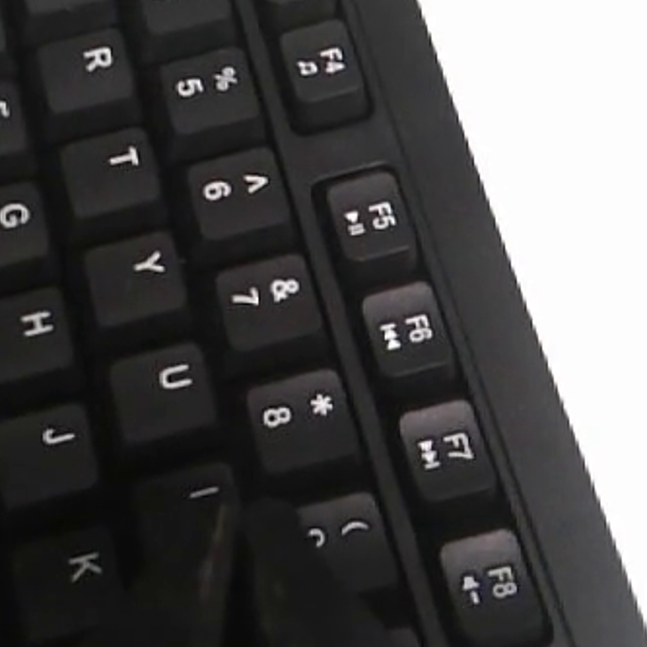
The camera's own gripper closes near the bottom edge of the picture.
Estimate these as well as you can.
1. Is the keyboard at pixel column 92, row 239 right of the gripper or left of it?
left
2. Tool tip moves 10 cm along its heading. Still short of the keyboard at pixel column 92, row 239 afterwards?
no
